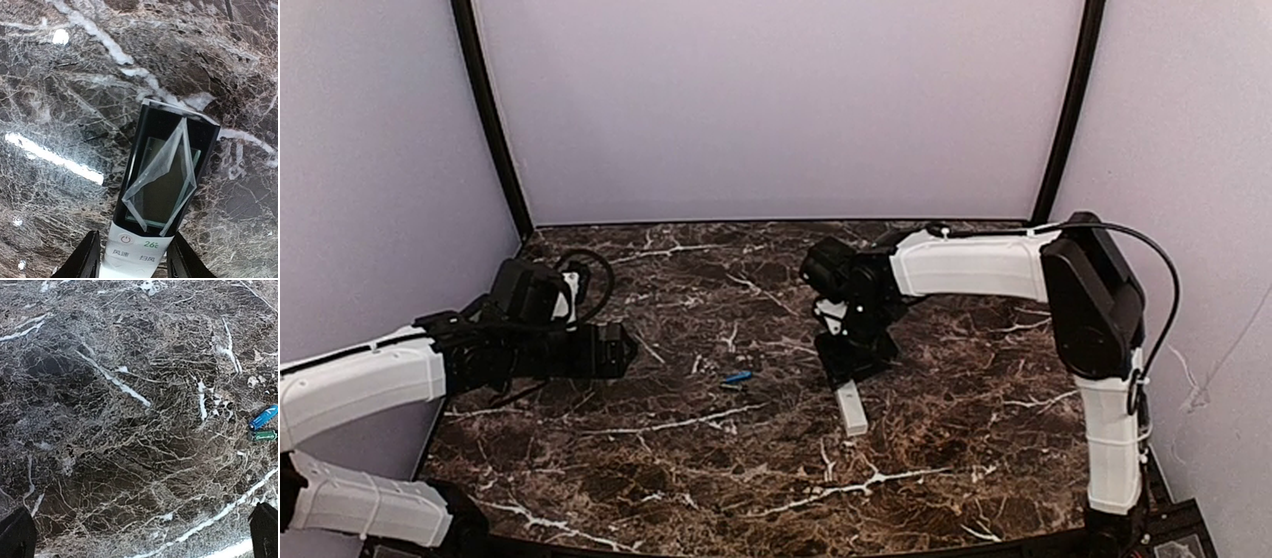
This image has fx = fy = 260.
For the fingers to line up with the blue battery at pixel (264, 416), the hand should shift 12.7 cm right.
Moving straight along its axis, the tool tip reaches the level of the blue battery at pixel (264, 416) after 15.2 cm.
